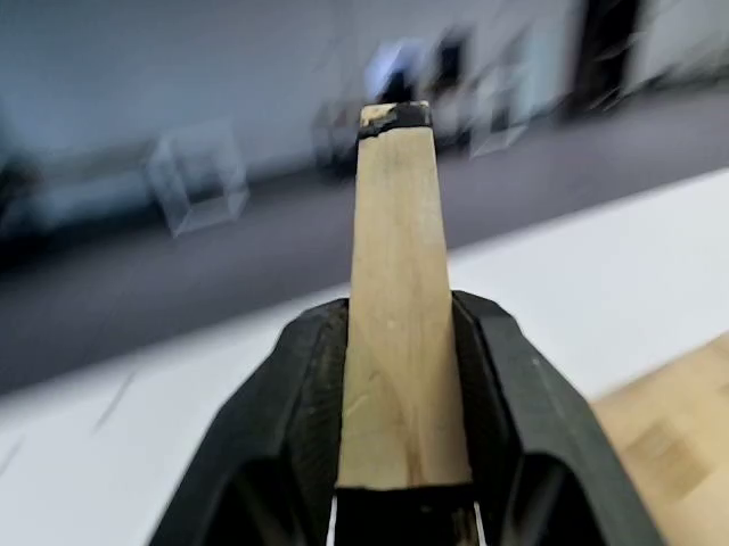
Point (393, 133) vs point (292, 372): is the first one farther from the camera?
Yes
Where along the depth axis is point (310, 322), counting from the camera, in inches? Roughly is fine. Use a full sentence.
Seen from the camera, point (310, 322) lies at a depth of 3 inches.
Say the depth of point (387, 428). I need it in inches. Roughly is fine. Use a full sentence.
Point (387, 428) is at a depth of 3 inches.
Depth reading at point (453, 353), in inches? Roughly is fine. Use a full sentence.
From where the picture was taken, point (453, 353) is about 3 inches away.
